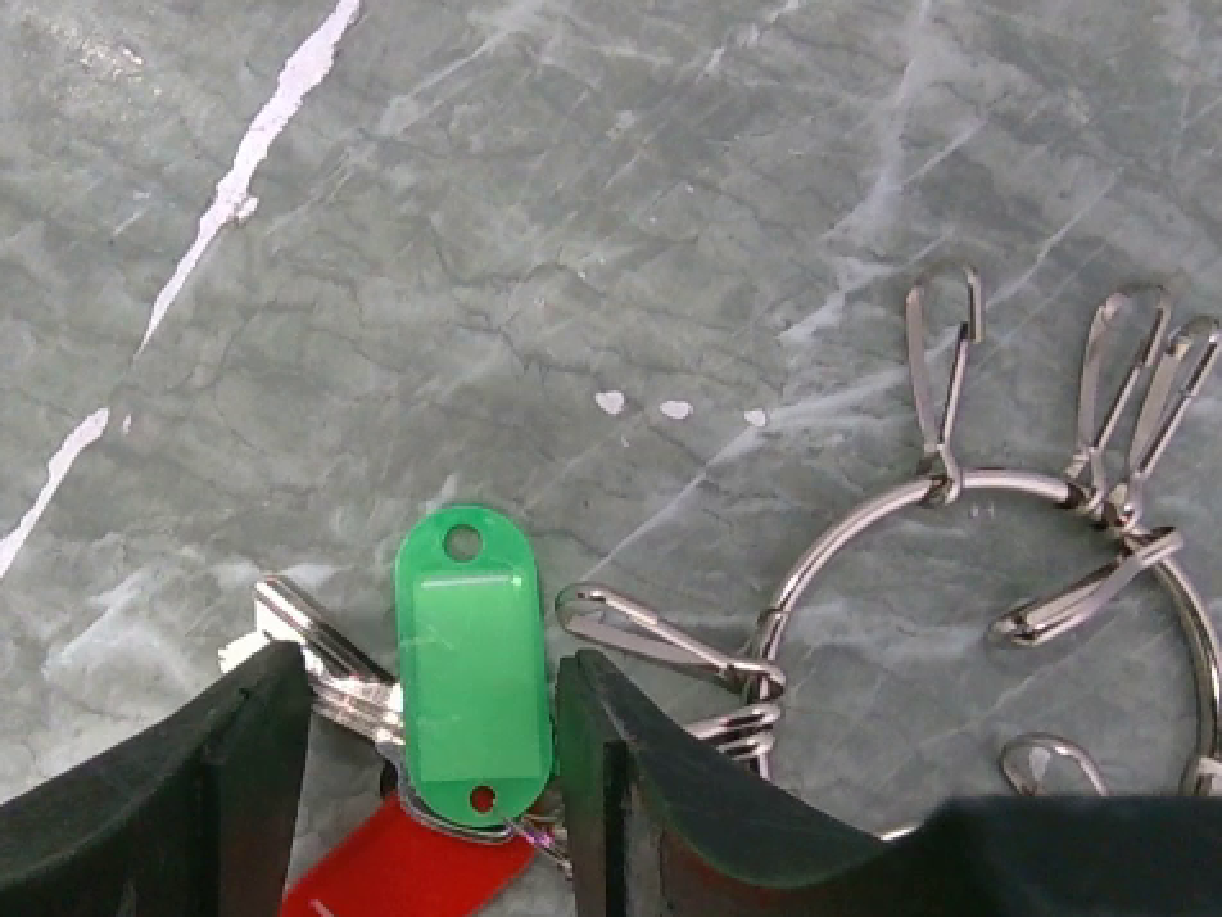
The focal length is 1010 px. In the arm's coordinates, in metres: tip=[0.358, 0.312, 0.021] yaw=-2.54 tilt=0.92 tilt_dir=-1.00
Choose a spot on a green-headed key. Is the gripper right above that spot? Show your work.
Green-headed key: at (471, 653)
Going straight down, the gripper lands at: (450, 656)
Error right in the image: about 0.003 m
Error up in the image: about 0.001 m
Image right, in the arm's axes = (cos(yaw), sin(yaw)) = (cos(-2.54), sin(-2.54)) = (-0.824, -0.566)
Image up, in the arm's axes = (-sin(yaw), cos(yaw)) = (0.566, -0.824)
Move = error right * image right + error up * image up = 0.003 * (-0.824, -0.566) + 0.001 * (0.566, -0.824) = (-0.002, -0.003) m
New position = tip + move = (0.358, 0.312) + (-0.002, -0.003) = (0.356, 0.309) m
Length of the move = sqrt((-0.002)^2 + (-0.003)^2) = 0.004 m
Lined up (within 0.02 m)? 0.004 < 0.02, so yes
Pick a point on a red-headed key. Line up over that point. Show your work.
Red-headed key: at (388, 910)
Going straight down, the gripper lands at: (450, 656)
Error right in the image: about -0.009 m
Error up in the image: about -0.040 m
Image right, in the arm's axes = (cos(yaw), sin(yaw)) = (cos(-2.54), sin(-2.54)) = (-0.824, -0.566)
Image up, in the arm's axes = (-sin(yaw), cos(yaw)) = (0.566, -0.824)
Move = error right * image right + error up * image up = -0.009 * (-0.824, -0.566) + (-0.040) * (0.566, -0.824) = (-0.015, 0.038) m
New position = tip + move = (0.358, 0.312) + (-0.015, 0.038) = (0.343, 0.350) m
Length of the move = sqrt((-0.015)^2 + 0.038^2) = 0.041 m
Lined up already (within 0.02 m)? 0.041 >= 0.02, so no
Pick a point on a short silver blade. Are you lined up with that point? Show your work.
Short silver blade: at (319, 640)
Going straight down, the gripper lands at: (450, 656)
Error right in the image: about -0.020 m
Error up in the image: about 0.002 m
Image right, in the arm's axes = (cos(yaw), sin(yaw)) = (cos(-2.54), sin(-2.54)) = (-0.824, -0.566)
Image up, in the arm's axes = (-sin(yaw), cos(yaw)) = (0.566, -0.824)
Move = error right * image right + error up * image up = -0.020 * (-0.824, -0.566) + 0.002 * (0.566, -0.824) = (0.018, 0.010) m
New position = tip + move = (0.358, 0.312) + (0.018, 0.010) = (0.376, 0.322) m
Length of the move = sqrt(0.018^2 + 0.010^2) = 0.021 m
Lined up (within 0.02 m)? 0.021 >= 0.02, so no
